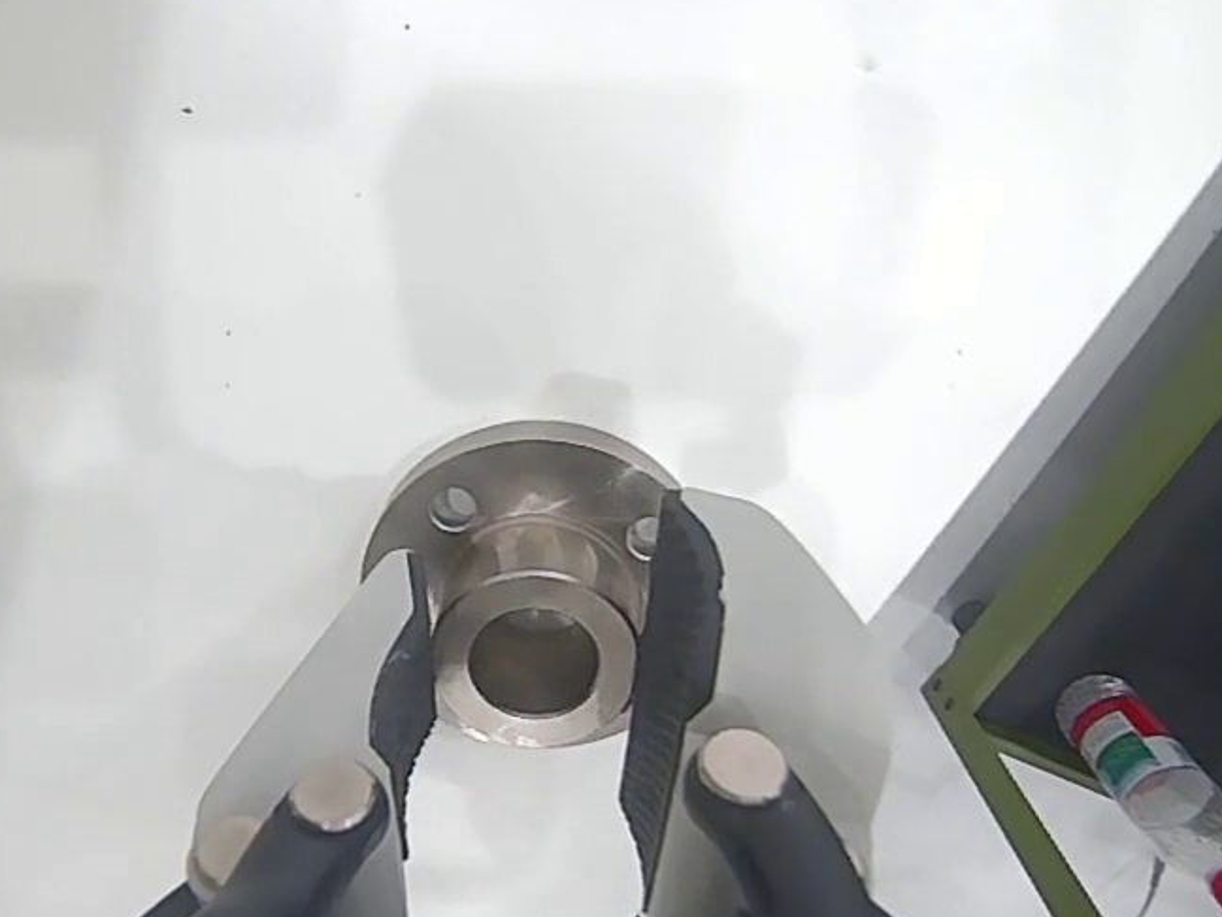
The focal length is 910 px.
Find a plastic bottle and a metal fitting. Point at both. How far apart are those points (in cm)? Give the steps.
Plastic bottle: pixel (1156, 778), depth ≈ 64.7 cm
Metal fitting: pixel (528, 665), depth ≈ 12.4 cm
Offset in the image plane ≈ 46.7 cm
Depth offset = 64.7 - 12.4 = 52.3 cm
Distance = √(offset in the image plane² + depth offset²) = √(46.7² + 52.3²) = 70.1 cm
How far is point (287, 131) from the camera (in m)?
0.115
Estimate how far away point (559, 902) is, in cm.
18.0
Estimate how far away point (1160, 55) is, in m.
0.107
